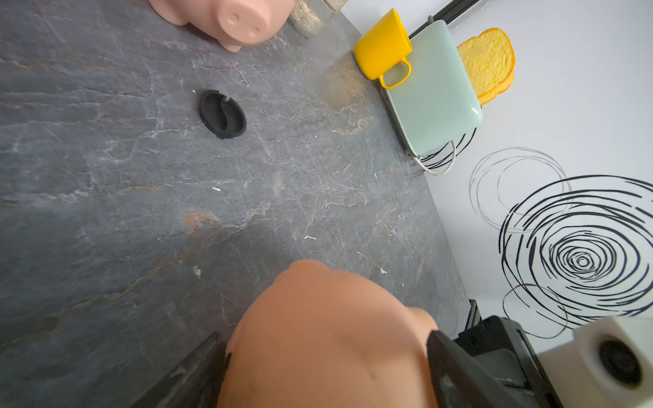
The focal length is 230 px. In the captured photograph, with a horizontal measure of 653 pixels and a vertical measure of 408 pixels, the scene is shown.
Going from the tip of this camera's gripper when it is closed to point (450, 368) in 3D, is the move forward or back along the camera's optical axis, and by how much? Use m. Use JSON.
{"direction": "back", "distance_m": 0.019}

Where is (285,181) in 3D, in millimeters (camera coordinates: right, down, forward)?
(-36, -22, 212)

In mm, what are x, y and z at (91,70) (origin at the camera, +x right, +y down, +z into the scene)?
(-126, -69, 124)

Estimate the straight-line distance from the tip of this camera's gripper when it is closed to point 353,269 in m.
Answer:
0.16

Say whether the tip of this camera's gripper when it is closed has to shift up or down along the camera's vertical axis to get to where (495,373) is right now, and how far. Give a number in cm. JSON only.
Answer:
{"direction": "down", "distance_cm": 5.5}

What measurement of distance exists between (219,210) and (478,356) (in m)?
0.20

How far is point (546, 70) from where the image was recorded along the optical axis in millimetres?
538

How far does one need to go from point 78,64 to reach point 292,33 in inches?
10.18

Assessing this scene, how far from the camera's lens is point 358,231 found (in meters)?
0.28

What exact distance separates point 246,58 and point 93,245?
7.69 inches

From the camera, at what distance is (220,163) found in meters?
0.17

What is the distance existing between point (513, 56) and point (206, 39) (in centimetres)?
53.9

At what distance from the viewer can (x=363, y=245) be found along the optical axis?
280 mm

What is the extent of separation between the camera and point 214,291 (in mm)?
137

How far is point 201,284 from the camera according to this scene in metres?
0.13

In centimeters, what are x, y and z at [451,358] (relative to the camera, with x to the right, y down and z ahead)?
(4.3, 4.8, 7.6)

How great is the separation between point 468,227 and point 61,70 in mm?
760

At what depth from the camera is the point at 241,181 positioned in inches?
6.89

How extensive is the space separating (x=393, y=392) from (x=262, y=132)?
19.8 cm

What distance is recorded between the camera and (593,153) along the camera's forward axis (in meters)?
0.50

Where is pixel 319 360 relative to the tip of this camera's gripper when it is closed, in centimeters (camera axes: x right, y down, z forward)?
(-0.2, -0.1, -1.8)

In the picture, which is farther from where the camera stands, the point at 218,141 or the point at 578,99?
the point at 578,99

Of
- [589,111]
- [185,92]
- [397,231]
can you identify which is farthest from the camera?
[589,111]

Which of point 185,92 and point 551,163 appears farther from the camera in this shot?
point 551,163

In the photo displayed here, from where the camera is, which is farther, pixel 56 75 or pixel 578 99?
pixel 578 99

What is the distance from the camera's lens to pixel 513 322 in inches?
7.40

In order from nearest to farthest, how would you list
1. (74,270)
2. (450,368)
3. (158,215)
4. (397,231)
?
(450,368) → (74,270) → (158,215) → (397,231)
